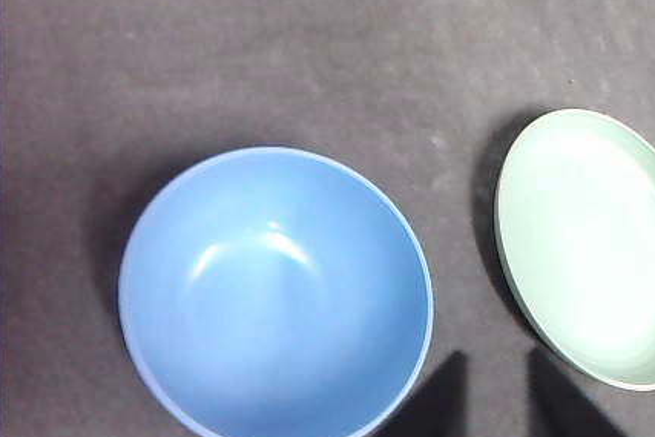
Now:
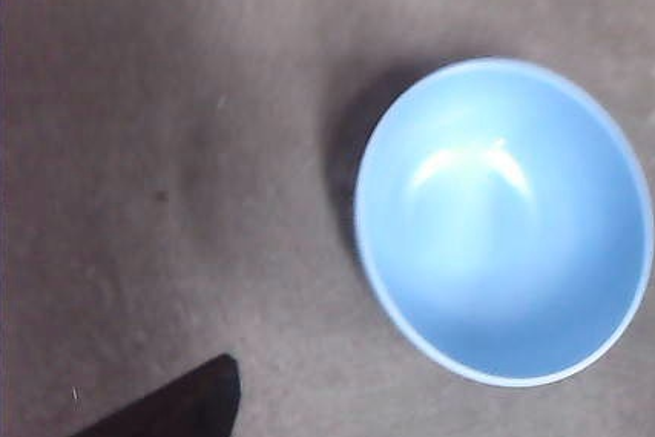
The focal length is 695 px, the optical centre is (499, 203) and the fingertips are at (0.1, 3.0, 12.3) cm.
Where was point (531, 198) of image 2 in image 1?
[316, 274]
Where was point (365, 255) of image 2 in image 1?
[138, 361]
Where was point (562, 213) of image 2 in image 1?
[349, 284]
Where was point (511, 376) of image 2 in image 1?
out of view
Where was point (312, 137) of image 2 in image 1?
[79, 246]
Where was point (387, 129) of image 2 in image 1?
[146, 229]
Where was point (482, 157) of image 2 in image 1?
[261, 241]
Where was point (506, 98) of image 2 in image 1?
[276, 182]
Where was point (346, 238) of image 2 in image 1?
[122, 344]
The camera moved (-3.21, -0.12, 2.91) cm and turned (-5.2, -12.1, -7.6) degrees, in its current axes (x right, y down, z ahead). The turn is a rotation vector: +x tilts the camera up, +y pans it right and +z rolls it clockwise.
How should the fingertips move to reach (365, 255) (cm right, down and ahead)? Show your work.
Match in image 1: (138, 361)
Lens distortion: small
Without the rotation = (138, 361) rotated by (5.2, 12.1, 7.6) degrees = (300, 251)
Shift in x = 300 - 365 = -65 px
Pixels from centre = 300 - 499 = -199 px
Depth = (focal length · move right - pixels from centre · move ahead) / shift = (695 · (-3.21) - (-199) · 2.91) / (-65) = (-2230.95 - (-579.09)) / (-65) = -1651.86 / (-65) = 25.4 cm
Right of the camera = (x - centre x) · depth / focal length = (365 - 499) · 25.4 / 695 = -4.9 cm
Down from the camera = (y - centre y) · depth / focal length = (255 - 203) · 25.4 / 695 = 1.9 cm
From the fingertips = (right, down, depth) - fingertips = (-4.9, 1.9, 25.4) - (0.1, 3.0, 12.3) = (-5.0, -1.1, 13.1) cm
Between the fingers? no
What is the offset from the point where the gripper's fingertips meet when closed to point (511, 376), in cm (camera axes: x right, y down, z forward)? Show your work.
Match in image 1: out of view, so can't triangulate
Depth ≈ 28.4 cm
Right of the camera = (x - centre x) · depth / focal length = (511 - 499) · 28.4 / 695 = 0.5 cm
Down from the camera = (y - centre y) · depth / focal length = (376 - 203) · 28.4 / 695 = 7.1 cm
From the fingertips = (right, down, depth) - fingertips = (0.5, 7.1, 28.4) - (0.1, 3.0, 12.3) = (0.4, 4.1, 16.1) cm
Between the fingers? no
